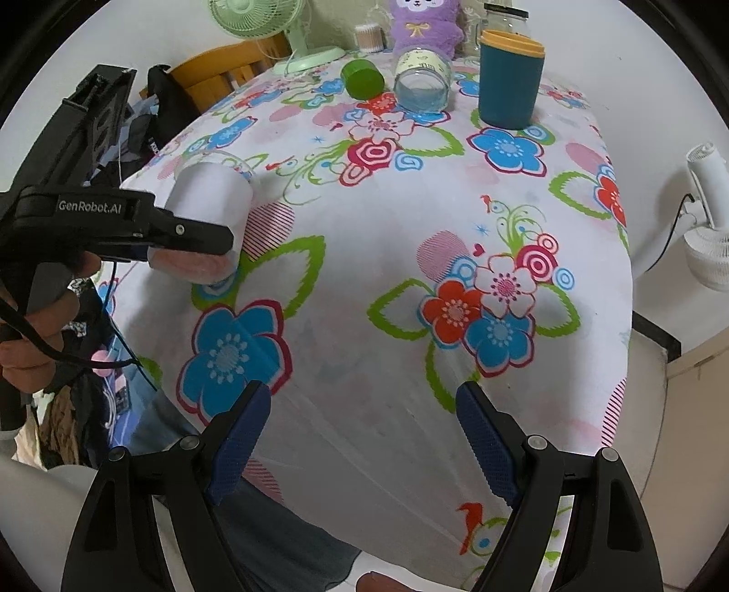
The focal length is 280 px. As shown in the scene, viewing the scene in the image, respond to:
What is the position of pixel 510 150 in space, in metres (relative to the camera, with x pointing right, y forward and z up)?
(0.137, 0.201, 0.148)

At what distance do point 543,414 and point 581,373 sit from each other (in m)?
0.03

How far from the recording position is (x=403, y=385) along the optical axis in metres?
0.14

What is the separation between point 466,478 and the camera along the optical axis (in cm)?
11.2

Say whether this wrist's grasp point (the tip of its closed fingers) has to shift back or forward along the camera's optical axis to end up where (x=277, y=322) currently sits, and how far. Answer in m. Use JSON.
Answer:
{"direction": "forward", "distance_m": 0.035}

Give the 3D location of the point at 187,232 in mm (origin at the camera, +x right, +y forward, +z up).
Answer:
(-92, 124, 41)

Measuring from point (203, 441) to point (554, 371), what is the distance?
0.16 meters

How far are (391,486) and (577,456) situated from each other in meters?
0.09

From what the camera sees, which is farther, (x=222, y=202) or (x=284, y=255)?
(x=284, y=255)

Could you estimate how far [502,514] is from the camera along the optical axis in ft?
0.33

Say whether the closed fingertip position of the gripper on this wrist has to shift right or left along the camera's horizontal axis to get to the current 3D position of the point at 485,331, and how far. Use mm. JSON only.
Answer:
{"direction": "right", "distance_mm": 65}

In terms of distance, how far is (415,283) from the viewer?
16.0 cm

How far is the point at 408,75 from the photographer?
201mm

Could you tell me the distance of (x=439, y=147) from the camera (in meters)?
0.21

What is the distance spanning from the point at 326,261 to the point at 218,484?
14.3cm

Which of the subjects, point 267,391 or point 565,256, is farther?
point 565,256

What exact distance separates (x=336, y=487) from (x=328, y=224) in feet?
0.54

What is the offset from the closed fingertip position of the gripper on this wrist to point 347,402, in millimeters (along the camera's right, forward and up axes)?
(-9, 9, -10)

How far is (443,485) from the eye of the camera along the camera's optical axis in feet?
0.37

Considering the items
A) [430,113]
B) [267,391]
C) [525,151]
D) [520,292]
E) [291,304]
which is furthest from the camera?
[430,113]

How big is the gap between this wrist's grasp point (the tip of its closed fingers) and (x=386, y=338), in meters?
0.03

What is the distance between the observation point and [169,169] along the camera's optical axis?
1.028 ft

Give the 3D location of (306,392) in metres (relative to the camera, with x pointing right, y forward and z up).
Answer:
(-0.030, 0.144, -0.044)

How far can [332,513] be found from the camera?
0.374 ft

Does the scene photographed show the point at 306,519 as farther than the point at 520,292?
No

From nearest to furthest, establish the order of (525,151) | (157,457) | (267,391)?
(157,457) < (267,391) < (525,151)

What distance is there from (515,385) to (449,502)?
0.07 meters
